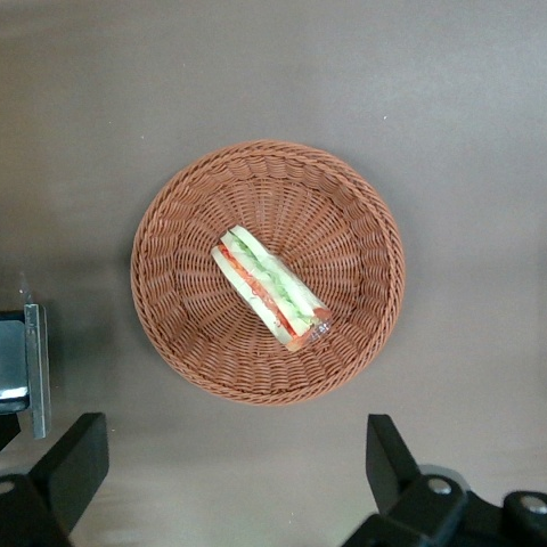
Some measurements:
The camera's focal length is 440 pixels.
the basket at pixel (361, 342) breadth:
29.2 centimetres
